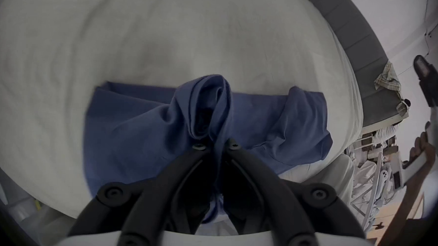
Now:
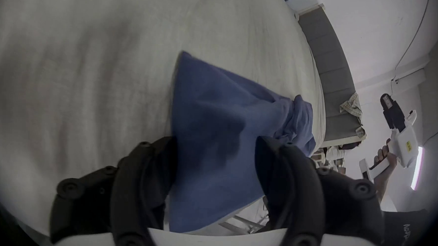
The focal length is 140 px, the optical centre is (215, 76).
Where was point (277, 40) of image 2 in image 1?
[259, 29]
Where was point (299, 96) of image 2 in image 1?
[294, 88]
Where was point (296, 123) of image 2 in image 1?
[285, 124]
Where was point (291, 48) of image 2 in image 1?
[291, 31]
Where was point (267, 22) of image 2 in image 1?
[239, 14]
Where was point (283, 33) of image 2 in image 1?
[274, 17]
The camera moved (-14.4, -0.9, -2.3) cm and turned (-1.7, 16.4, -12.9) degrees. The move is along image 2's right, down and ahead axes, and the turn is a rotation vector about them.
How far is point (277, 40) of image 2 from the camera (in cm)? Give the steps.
Match in image 1: (259, 29)
Lens distortion: too large to triangulate
Depth ~ 38.4 cm
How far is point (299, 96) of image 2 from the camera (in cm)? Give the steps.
Match in image 1: (294, 88)
Lens distortion: too large to triangulate
Depth ~ 32.1 cm
